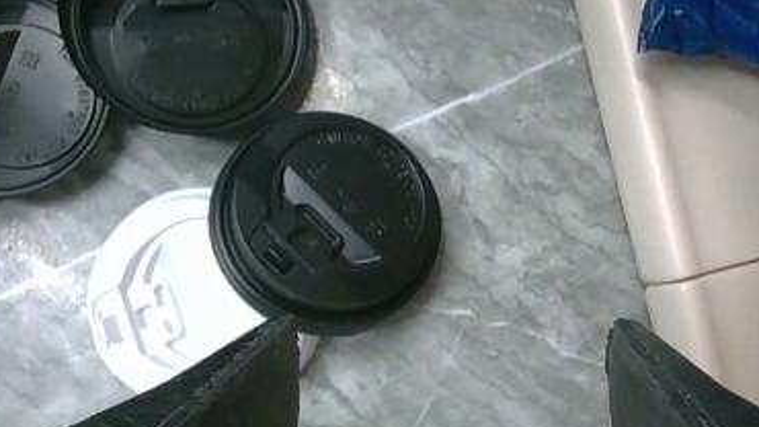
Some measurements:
> Would you say the black lid at pixel (327, 222) is wider than 3 centimeters?
Yes
> Tell me the distance between the camera and the black lid at pixel (327, 222). Answer in centimetres.
30.4 centimeters
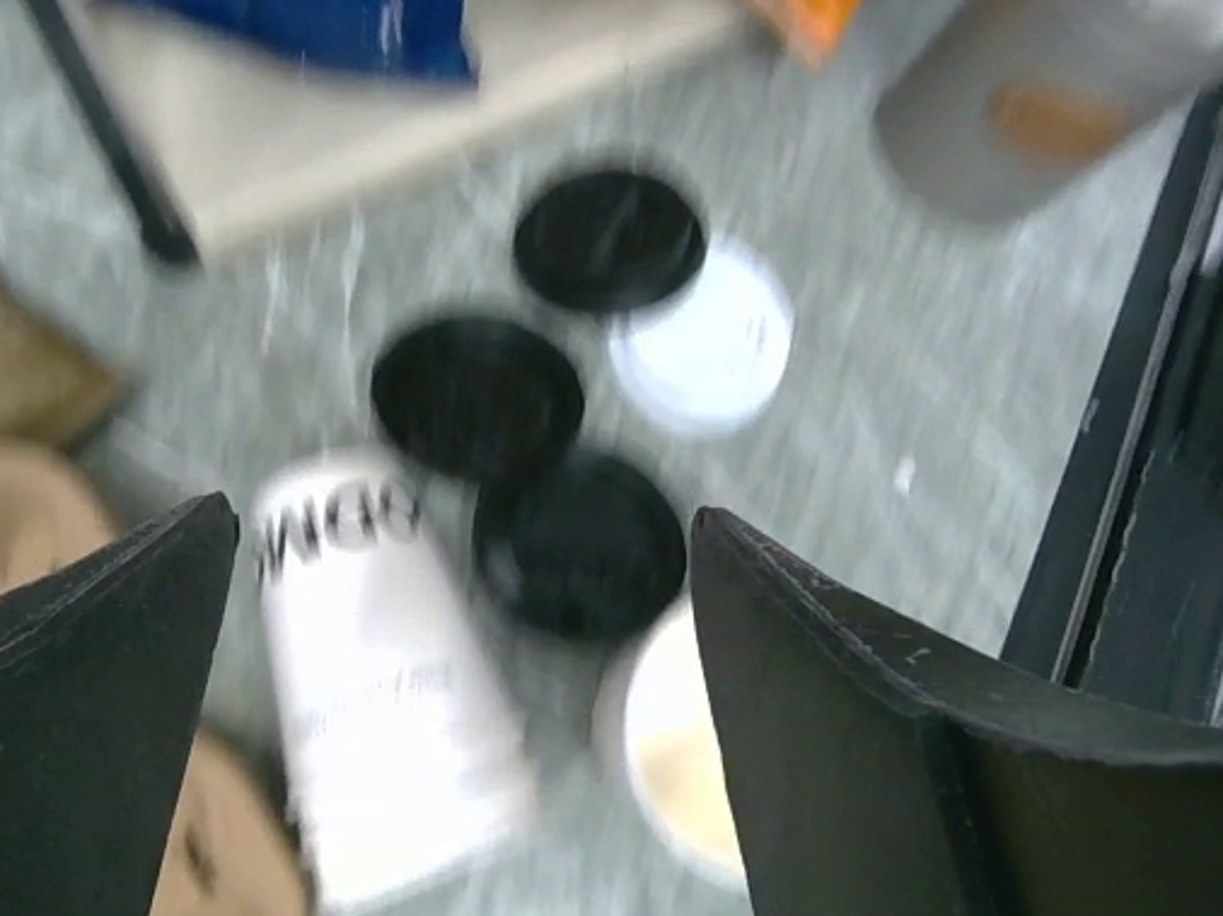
> Would you say the lid at pixel (610, 240) is wider than 10 centimeters?
No
> Tell me the distance between the camera and the lid at pixel (610, 240). Answer in centimetres.
42.8 centimeters
